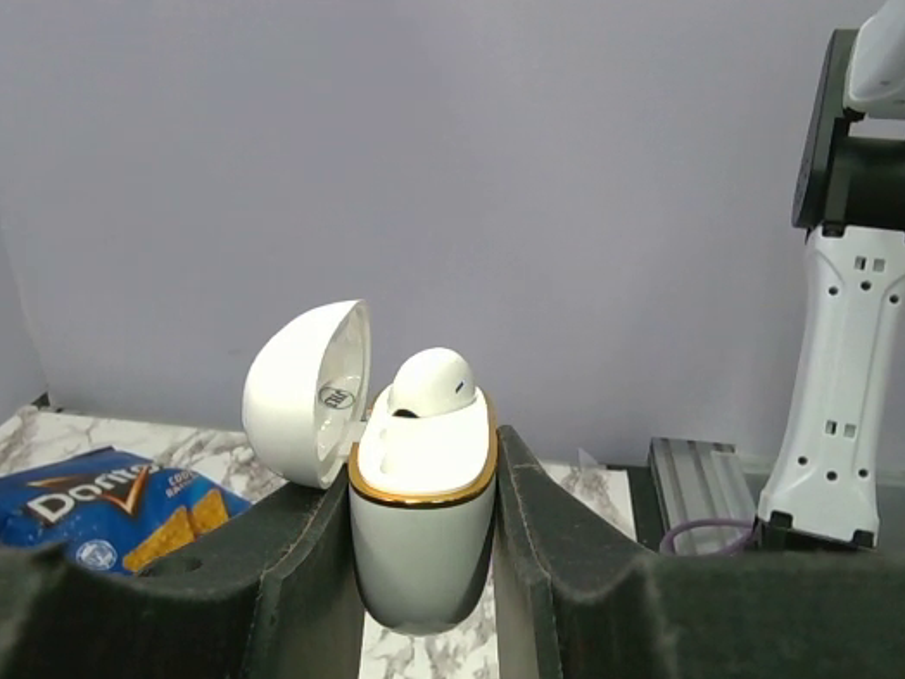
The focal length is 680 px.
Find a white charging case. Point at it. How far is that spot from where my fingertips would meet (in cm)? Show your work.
Where the fingertips would meet: pixel (431, 442), depth ≈ 14.9 cm
White charging case: pixel (418, 470), depth ≈ 10.0 cm
Ahead = object depth - fingertip depth = 10.0 - 14.9 = -4.9 cm
Right of the fingertips ≈ 0.0 cm
Down from the fingertips ≈ -0.2 cm
Straight-line distance = sqrt(ahead^2 + right^2 + down^2) = sqrt((-4.9)^2 + 0.0^2 + (-0.2)^2) = 4.9 cm
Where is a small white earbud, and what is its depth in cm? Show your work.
Pixel: (434, 382)
Edges: (390, 393), (471, 373)
Span in the image = sqrt((471 - 390)^2 + (393 - 373)^2) = 83 px
True span ≈ 1.6 cm
Depth = focal length * true span / span in the image = 680 * 1.6 / 83 = 13.1 cm
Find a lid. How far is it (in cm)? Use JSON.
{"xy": [304, 396], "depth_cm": 9.5}
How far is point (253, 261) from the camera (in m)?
0.73
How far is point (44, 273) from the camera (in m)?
0.77
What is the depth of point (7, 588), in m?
0.03
